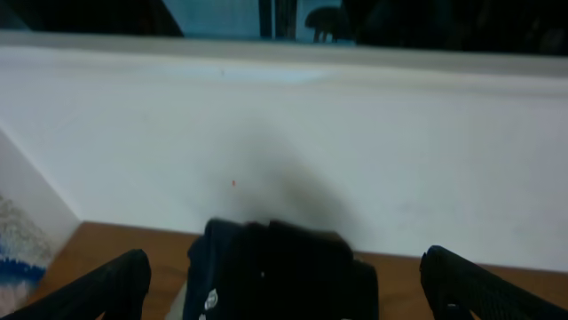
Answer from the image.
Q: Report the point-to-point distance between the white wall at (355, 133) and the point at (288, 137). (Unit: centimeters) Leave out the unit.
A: 8.9
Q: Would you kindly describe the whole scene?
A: A dark, bunched-up item rests on a brown surface in front of a plain white wall or panel. Dark gripper fingers show at the lower left and right, and a dark, glassy-looking area is visible along the top. The lighting is dim and the picture is a little blurry.
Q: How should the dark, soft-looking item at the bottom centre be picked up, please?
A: Lower the open gripper over a raised part of it, close gently, and lift slowly.
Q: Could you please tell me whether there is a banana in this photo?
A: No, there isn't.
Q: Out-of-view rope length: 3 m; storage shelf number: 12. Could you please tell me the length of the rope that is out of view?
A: 3 m
